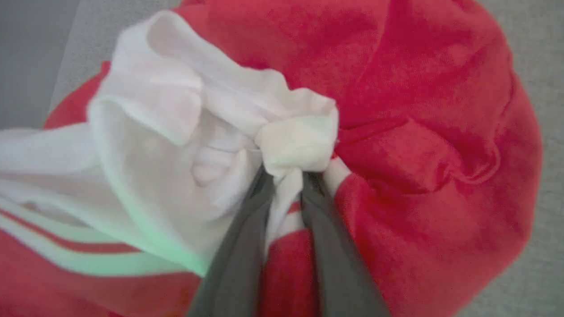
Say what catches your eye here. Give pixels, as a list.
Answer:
- garment (420, 108)

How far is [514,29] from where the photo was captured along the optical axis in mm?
93

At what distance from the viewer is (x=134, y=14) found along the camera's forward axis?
0.468 ft

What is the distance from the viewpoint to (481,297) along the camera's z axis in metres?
0.092

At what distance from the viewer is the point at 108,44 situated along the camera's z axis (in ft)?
0.481
